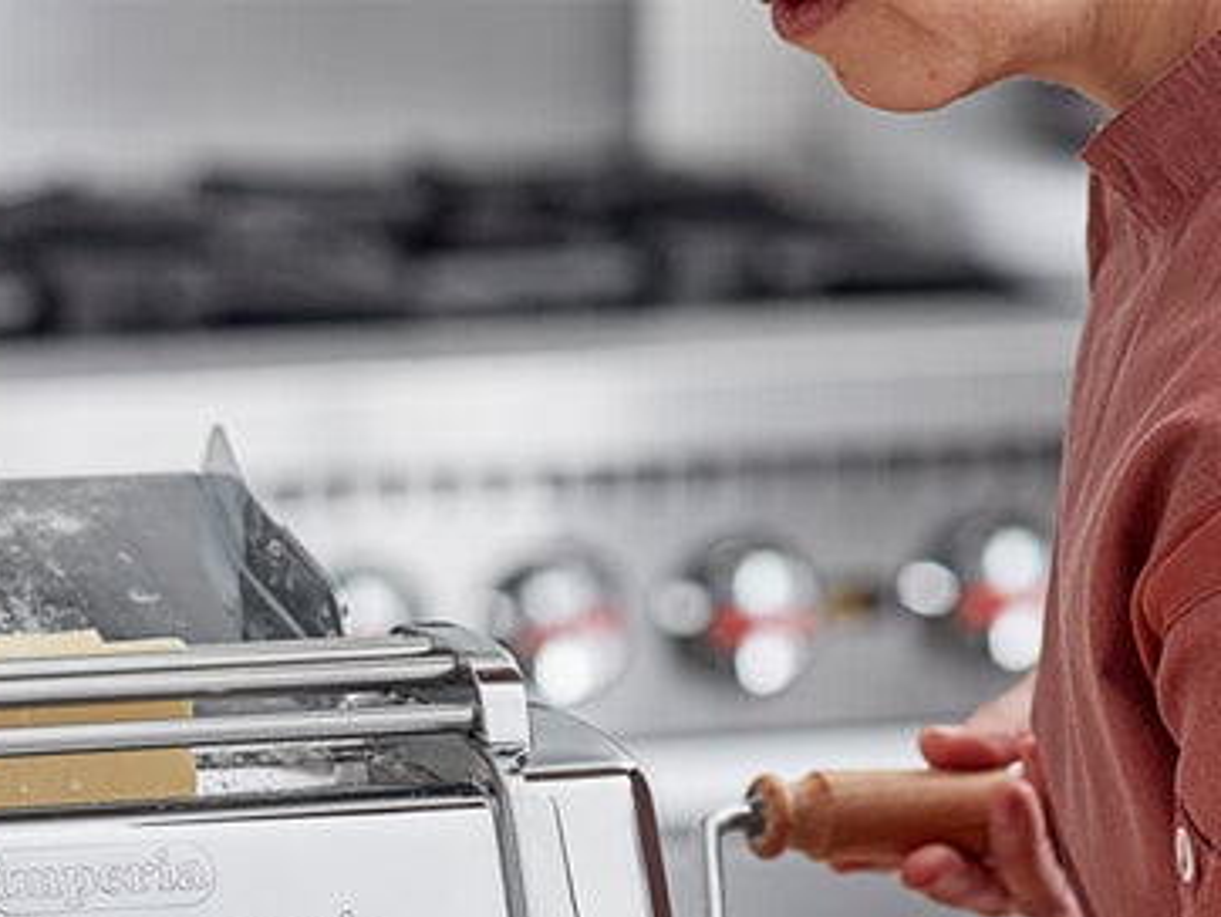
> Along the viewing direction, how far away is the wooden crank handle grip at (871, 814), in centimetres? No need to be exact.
208 cm
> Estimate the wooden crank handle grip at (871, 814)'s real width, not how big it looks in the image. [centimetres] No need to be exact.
3 cm
